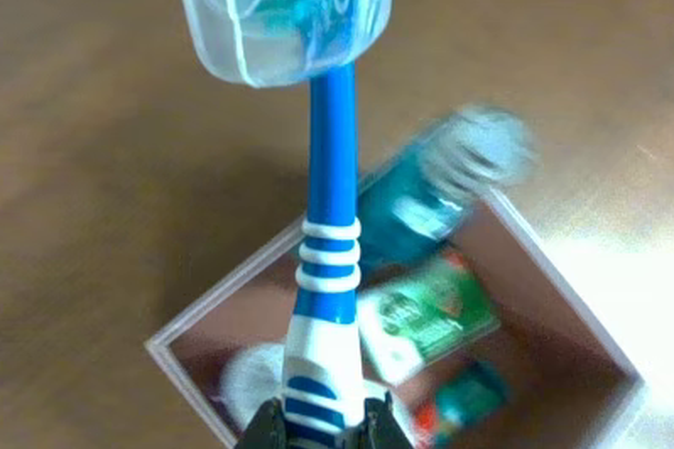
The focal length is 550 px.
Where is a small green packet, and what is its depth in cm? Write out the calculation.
Pixel: (426, 314)
Edges: (400, 278), (444, 355)
Span in pixels = √((444 − 400)² + (355 − 278)²) = 89 px
Real span ≈ 5.4 cm
Distance from the camera = focal length × real span / span in pixels = 550 × 5.4 / 89 = 33.4 cm
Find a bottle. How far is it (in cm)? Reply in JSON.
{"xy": [472, 154], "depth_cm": 20.6}
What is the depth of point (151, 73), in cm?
36.4
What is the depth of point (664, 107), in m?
0.481
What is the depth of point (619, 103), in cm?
46.8
